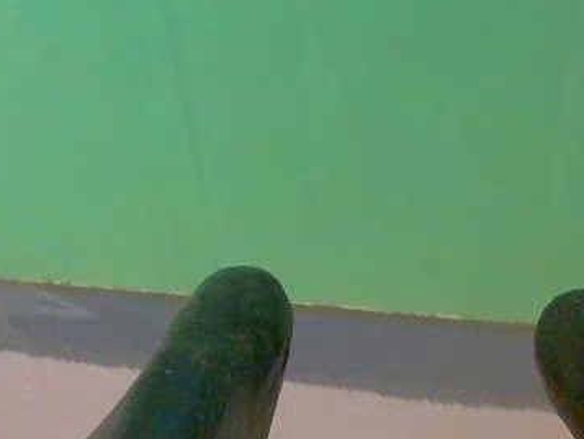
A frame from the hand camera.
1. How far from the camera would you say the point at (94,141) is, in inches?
10.4 in
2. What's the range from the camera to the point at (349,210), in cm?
24.8 cm
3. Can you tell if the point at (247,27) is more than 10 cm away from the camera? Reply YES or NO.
YES
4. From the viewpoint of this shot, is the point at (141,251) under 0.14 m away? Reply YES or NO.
NO
